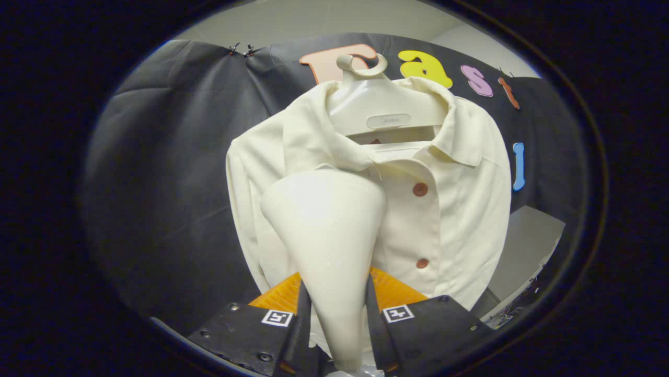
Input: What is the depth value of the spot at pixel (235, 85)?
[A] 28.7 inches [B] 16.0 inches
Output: [B] 16.0 inches
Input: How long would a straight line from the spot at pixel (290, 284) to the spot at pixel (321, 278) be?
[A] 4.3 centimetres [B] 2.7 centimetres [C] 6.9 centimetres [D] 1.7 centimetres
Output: [B] 2.7 centimetres
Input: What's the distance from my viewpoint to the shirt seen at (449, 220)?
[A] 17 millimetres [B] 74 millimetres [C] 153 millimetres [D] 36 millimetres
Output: [C] 153 millimetres
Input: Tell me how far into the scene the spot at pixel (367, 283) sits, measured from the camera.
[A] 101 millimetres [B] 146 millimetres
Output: [A] 101 millimetres
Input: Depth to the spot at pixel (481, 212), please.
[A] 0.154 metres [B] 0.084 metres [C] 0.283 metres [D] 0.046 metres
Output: [A] 0.154 metres
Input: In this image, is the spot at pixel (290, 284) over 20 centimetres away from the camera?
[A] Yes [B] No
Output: [B] No
